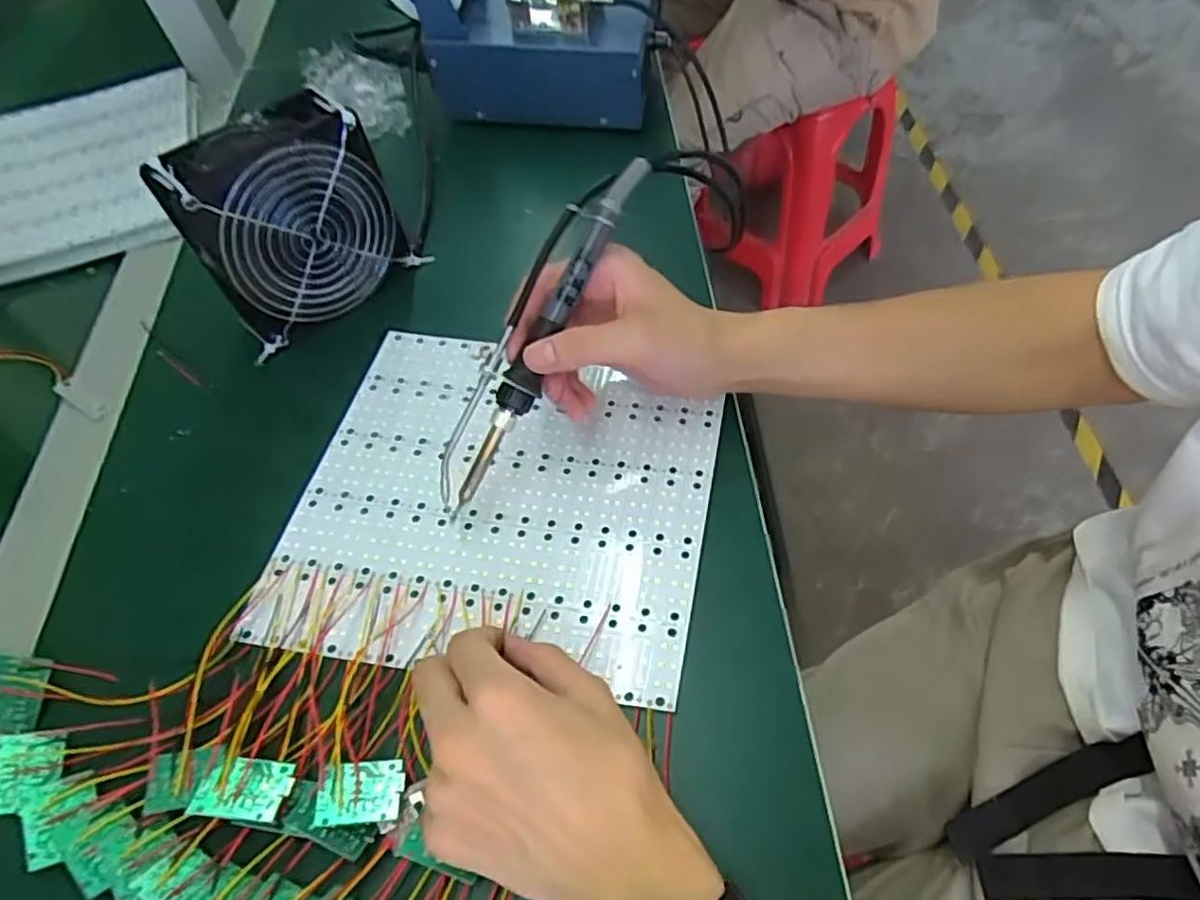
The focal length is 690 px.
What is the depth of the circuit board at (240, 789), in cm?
30.3
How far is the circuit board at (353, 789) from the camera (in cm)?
31.0
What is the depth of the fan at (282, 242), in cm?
44.6
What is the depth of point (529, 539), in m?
0.405
